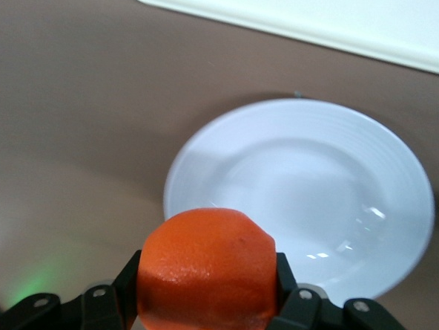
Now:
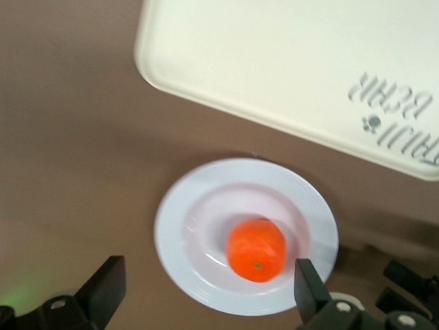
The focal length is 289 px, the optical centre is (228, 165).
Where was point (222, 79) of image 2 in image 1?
out of view
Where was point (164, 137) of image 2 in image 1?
[164, 82]
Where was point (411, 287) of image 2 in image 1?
out of view
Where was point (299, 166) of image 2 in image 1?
[365, 102]
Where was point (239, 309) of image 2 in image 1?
hidden
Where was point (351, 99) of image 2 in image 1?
out of view
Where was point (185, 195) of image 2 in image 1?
[200, 161]
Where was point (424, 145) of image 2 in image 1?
out of view
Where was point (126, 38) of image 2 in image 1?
out of view
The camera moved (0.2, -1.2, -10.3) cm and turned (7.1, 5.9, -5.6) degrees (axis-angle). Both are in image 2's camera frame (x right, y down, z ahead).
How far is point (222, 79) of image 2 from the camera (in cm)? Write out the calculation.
Same point in image 1: out of view, so can't triangulate
Depth: about 31.8 cm
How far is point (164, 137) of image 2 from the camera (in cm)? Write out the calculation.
Same point in image 1: (164, 82)
Lens distortion: small
Without the rotation = (164, 82) rotated by (-7.1, -5.9, 5.6) degrees = (141, 111)
Parallax in y = 111 - 137 = -26 px
Pixels from centre = 111 - 165 = -54 px
Depth = (focal length * move down - pixels from centre * move ahead) / parallax = (289 * (-1.2) - (-54) * (-10.3)) / (-26) = (-346.8 - 556.2) / (-26) = -903 / (-26) = 34.7 cm
